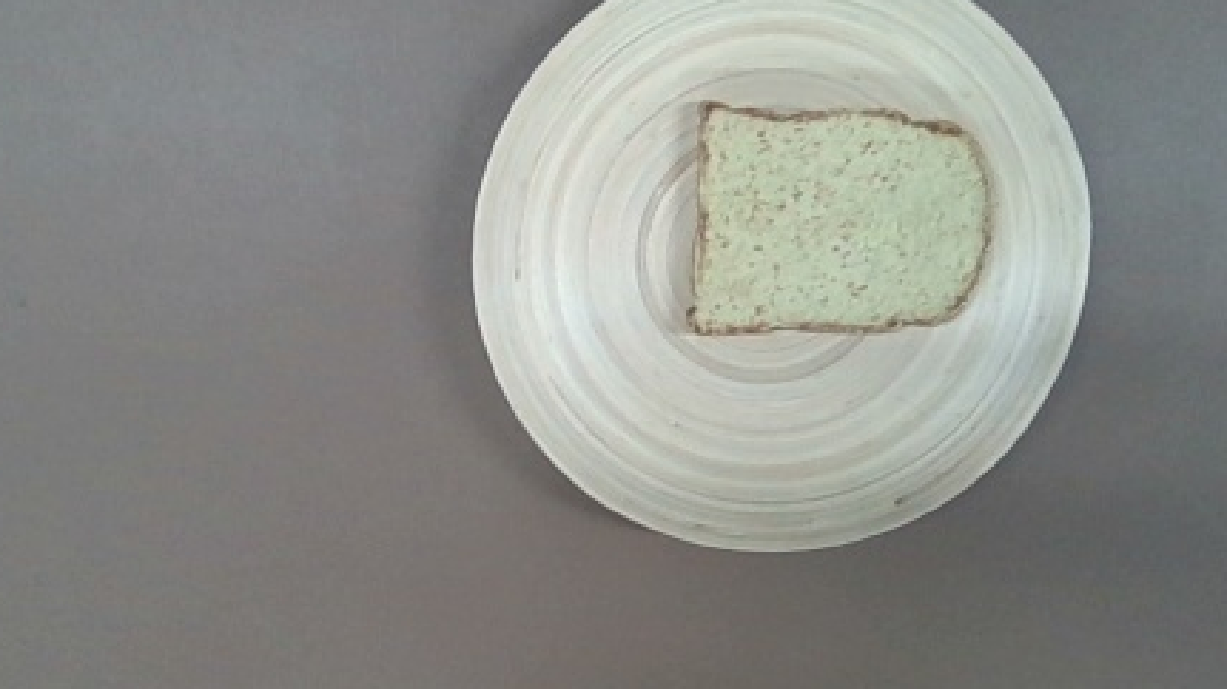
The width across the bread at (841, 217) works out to 14.2 centimeters.
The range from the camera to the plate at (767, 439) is 58.2 centimeters.
